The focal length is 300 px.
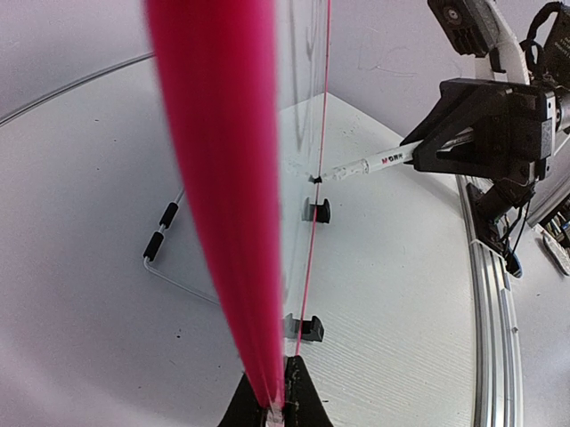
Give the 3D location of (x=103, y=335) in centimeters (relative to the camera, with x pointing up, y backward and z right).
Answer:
(-10.1, -19.9, -13.7)

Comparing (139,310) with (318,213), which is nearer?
(139,310)

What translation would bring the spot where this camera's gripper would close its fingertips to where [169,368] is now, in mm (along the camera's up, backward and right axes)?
(-73, -109, -84)

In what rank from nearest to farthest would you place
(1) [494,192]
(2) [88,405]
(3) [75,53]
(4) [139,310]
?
(2) [88,405] < (4) [139,310] < (3) [75,53] < (1) [494,192]

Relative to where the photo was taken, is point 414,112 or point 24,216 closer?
point 24,216

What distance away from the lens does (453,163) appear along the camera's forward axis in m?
0.17

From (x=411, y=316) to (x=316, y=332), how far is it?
142mm

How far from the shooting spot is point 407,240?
40.8cm

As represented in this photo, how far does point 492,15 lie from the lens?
13.7 cm

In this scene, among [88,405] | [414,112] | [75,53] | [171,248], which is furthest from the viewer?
[414,112]

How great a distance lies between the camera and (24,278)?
19.5cm

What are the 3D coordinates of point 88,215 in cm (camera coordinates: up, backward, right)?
(-0.8, -26.2, -18.8)

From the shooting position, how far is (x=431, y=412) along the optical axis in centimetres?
23.9

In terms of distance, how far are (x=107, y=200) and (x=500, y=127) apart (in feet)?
1.16

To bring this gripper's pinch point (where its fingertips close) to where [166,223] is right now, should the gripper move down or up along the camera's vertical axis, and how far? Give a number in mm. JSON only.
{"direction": "up", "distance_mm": 36}

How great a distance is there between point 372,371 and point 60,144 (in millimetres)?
435

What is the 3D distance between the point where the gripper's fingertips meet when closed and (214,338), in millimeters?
160

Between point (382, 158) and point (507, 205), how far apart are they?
1.640 feet

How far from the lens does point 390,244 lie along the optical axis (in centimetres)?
39.0

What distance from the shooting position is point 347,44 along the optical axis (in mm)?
630

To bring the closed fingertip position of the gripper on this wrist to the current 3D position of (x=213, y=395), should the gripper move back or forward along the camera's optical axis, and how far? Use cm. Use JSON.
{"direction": "forward", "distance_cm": 10.7}

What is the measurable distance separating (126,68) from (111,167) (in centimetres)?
27.0

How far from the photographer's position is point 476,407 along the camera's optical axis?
253mm

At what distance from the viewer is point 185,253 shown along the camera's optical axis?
0.28 metres

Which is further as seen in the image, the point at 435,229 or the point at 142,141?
the point at 435,229

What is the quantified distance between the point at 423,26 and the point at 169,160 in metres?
0.60

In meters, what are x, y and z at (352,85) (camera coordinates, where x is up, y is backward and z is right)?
(0.298, -0.685, 0.183)
